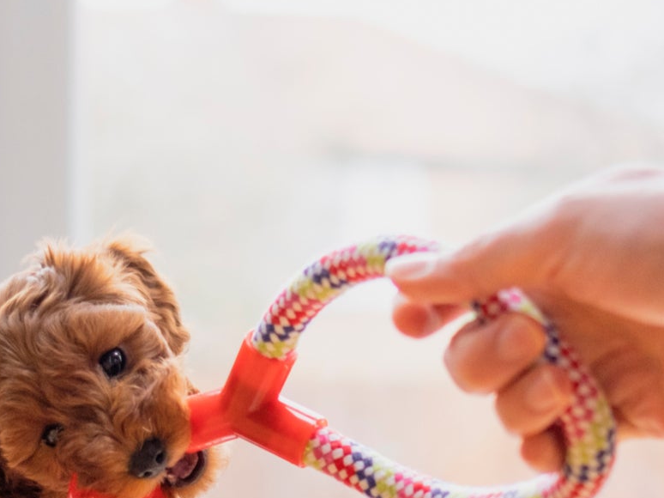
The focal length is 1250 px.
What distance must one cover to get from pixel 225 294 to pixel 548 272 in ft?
2.51

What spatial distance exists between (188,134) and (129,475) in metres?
0.81

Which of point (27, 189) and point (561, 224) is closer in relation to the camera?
point (561, 224)

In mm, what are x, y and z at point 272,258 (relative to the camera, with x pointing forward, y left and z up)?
(1494, 72, -11)

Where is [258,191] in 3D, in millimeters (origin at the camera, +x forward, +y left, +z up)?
(1501, 88, 69)

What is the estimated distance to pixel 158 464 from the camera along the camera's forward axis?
2.42 ft

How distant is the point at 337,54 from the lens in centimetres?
151

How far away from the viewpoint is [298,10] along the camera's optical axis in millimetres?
1506

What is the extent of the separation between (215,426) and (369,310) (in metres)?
0.72

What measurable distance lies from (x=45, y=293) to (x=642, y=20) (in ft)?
3.24

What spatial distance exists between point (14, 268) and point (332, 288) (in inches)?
26.2

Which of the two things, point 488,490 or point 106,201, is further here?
point 106,201

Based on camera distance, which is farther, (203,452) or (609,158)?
(609,158)

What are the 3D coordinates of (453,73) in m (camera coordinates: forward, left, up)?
(1.52, -0.14, 0.21)

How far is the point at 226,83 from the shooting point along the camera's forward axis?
59.3 inches

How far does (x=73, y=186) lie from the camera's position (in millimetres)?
1388

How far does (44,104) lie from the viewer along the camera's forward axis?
1389 mm

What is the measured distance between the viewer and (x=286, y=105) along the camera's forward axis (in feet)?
4.95

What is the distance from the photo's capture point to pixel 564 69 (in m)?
1.53

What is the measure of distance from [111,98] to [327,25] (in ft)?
0.89

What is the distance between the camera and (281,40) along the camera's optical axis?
1.51 metres
